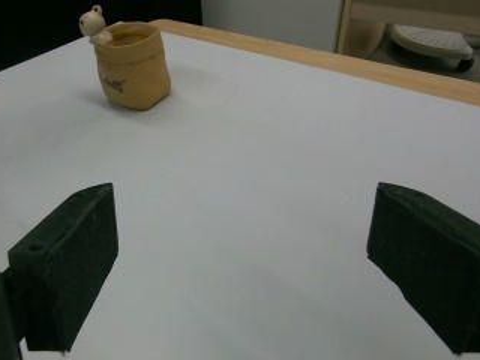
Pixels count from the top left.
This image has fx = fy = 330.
Input: Any idea how wide the pot at (131, 63) is?
Output: 7.4 centimetres
Input: I need the length of the pot at (131, 63).
Output: 10.5 centimetres
